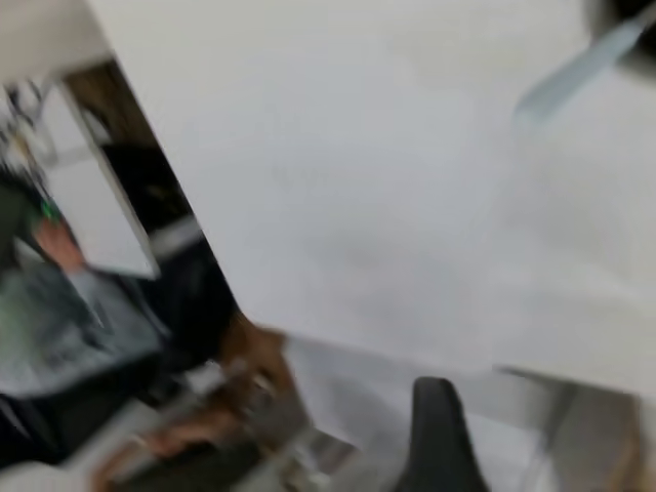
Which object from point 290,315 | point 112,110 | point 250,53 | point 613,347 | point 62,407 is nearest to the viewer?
point 613,347

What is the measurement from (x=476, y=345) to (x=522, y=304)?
0.08 meters

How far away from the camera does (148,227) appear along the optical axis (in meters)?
1.32

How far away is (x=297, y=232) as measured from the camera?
68.3 cm

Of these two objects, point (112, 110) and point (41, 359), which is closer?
point (112, 110)

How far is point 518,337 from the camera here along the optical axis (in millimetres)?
528

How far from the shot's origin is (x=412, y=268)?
57.7 cm

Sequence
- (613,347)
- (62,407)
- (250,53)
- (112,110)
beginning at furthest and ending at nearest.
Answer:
(62,407), (112,110), (250,53), (613,347)

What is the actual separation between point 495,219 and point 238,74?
0.974 feet

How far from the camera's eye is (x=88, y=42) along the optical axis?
822 millimetres

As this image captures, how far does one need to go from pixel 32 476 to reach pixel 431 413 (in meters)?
3.16

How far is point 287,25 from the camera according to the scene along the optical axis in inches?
21.06

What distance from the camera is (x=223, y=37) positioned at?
604 millimetres

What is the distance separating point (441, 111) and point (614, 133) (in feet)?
0.41

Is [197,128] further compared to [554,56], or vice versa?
[197,128]

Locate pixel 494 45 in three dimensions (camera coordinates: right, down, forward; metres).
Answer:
(0.112, -0.135, 0.411)

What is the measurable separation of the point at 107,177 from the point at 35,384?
0.97m

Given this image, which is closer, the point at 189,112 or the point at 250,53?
the point at 250,53

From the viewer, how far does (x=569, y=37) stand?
0.37m

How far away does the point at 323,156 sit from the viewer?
0.59 m

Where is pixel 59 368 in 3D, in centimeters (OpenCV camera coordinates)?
(-81.2, 36.1, 194.3)

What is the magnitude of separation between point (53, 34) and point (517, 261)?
640 mm

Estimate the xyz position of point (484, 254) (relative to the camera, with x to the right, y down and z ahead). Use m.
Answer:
(0.131, 0.002, 0.508)
